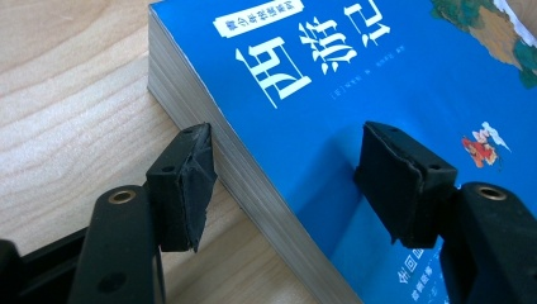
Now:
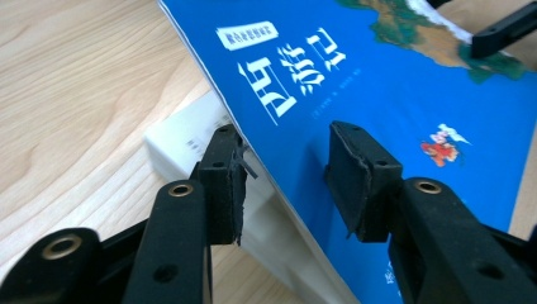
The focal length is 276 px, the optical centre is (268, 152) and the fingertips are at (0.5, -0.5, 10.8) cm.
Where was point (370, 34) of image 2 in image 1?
[426, 6]
